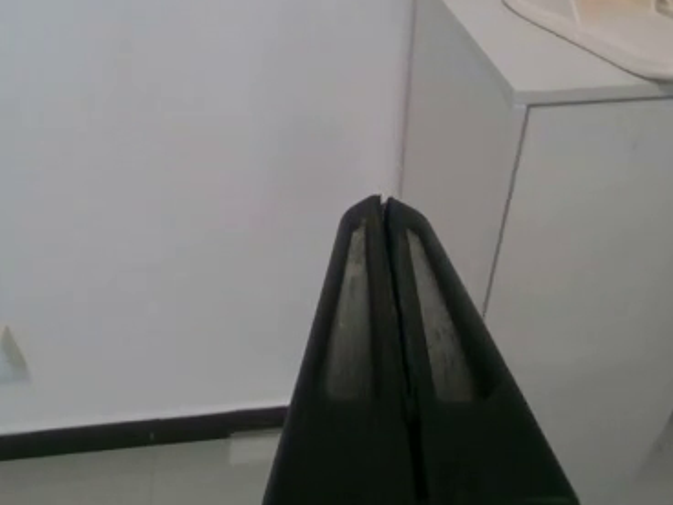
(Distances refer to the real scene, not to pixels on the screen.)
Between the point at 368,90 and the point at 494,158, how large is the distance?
31.5 centimetres

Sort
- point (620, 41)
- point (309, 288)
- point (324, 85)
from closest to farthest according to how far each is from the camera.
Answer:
1. point (620, 41)
2. point (324, 85)
3. point (309, 288)

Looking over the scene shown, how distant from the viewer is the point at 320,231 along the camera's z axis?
35.00 inches

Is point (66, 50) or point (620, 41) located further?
point (66, 50)

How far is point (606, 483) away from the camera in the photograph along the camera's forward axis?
864 millimetres

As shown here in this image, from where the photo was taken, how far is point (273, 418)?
3.660 ft

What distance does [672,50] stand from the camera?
0.447 m

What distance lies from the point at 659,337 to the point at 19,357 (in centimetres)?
93.2

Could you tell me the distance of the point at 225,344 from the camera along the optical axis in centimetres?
102.8

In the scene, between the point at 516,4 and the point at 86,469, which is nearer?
the point at 516,4

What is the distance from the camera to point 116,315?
3.117 ft

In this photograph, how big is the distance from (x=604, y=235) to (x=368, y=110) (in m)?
0.364

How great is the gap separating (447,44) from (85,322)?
2.306 ft

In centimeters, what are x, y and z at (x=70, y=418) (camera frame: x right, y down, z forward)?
(-48.9, 30.4, 110.2)

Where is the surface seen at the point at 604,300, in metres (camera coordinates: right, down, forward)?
(0.255, 0.046, 0.572)

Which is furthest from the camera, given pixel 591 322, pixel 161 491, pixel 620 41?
pixel 161 491

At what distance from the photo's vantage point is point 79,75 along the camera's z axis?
27.52 inches

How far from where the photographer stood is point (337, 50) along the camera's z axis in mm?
719

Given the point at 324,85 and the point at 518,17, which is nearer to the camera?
the point at 518,17

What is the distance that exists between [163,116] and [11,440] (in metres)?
0.741

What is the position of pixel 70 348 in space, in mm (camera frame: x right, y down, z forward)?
(-438, 158, 986)

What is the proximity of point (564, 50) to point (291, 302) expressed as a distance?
620 millimetres

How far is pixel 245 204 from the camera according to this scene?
844 mm
